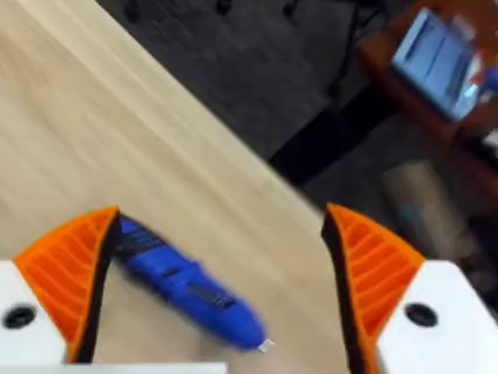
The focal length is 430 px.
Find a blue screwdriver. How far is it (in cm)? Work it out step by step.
Position in the image: (171, 273)
Edge pixels: (177, 307), (203, 270)
Size in pixels = √((203 − 177)² + (307 − 270)²) = 45 px
Physical size ≈ 4.3 cm
Distance from the camera = focal length × physical size ÷ size in pixels = 430 × 4.3 ÷ 45 = 41.1 cm
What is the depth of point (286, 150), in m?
1.481
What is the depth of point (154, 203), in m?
0.475
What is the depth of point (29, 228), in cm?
40.7
